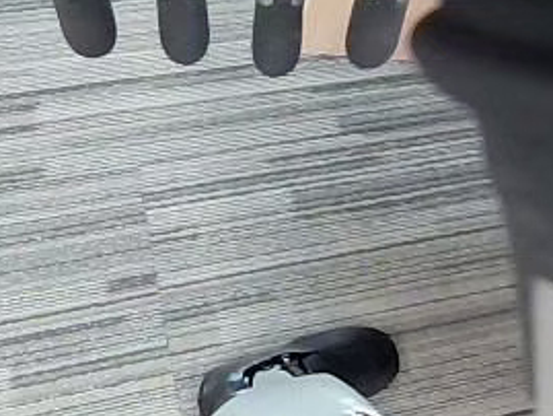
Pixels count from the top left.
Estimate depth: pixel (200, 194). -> 580mm
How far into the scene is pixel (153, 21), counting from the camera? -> 627mm
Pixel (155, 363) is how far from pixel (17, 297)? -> 128mm
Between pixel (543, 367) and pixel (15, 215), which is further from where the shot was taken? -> Pixel (15, 215)
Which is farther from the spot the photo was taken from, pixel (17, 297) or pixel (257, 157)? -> Pixel (257, 157)
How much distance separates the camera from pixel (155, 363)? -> 528mm
